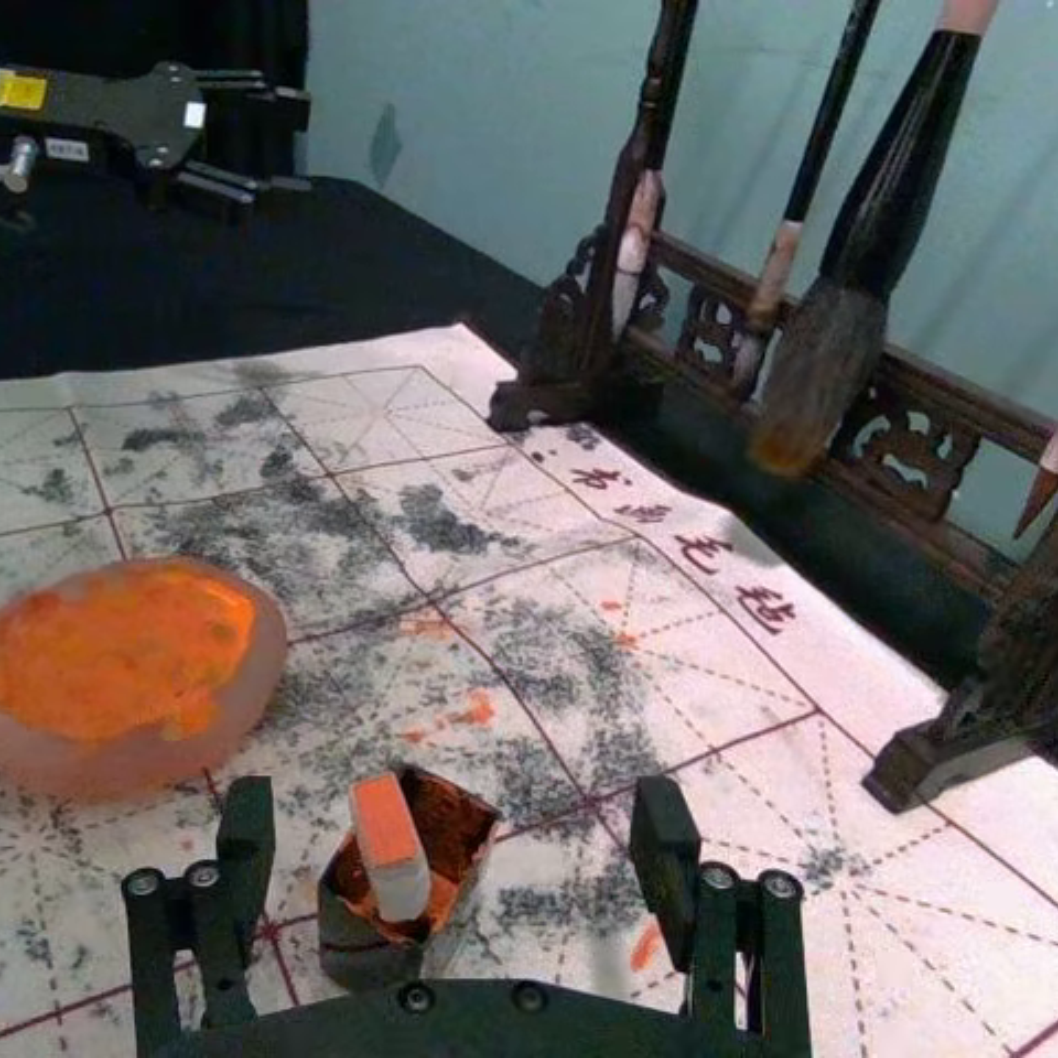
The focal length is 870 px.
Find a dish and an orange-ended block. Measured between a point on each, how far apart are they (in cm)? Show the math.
Dish: pixel (122, 675), depth ≈ 26.4 cm
Orange-ended block: pixel (391, 845), depth ≈ 15.4 cm
Gap in the image plane ≈ 8.5 cm
Depth gap = 26.4 - 15.4 = 11.0 cm
Total distance = √(gap in the image plane² + depth gap²) = √(8.5² + 11.0²) = 13.9 cm
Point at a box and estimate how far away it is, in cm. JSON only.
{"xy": [463, 829], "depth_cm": 20.4}
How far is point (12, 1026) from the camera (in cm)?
18.9
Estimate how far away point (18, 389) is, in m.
0.44
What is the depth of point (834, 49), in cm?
42.3
